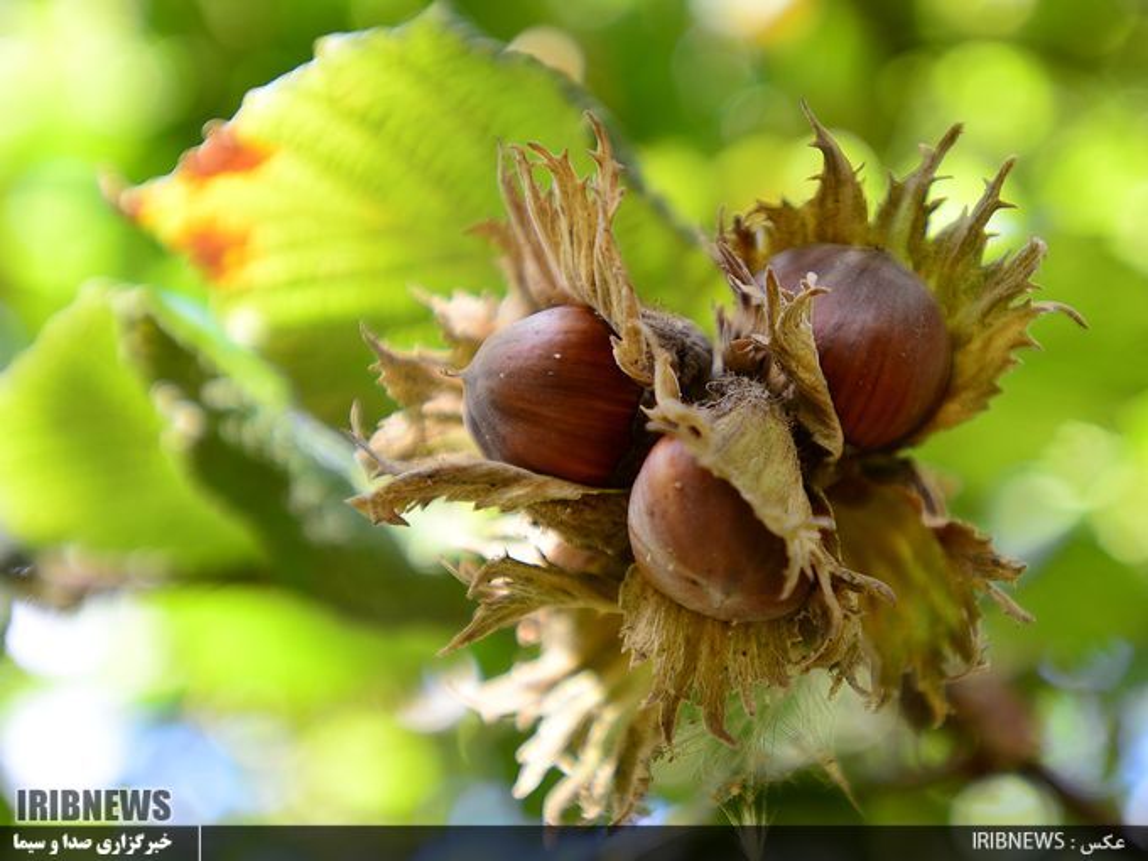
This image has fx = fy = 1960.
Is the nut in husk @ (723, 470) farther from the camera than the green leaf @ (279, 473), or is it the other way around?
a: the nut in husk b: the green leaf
b: the green leaf
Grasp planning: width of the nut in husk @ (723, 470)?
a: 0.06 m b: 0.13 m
a: 0.06 m
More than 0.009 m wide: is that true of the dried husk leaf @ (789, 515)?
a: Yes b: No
a: Yes
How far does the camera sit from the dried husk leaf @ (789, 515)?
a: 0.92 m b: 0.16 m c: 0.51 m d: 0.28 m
b: 0.16 m
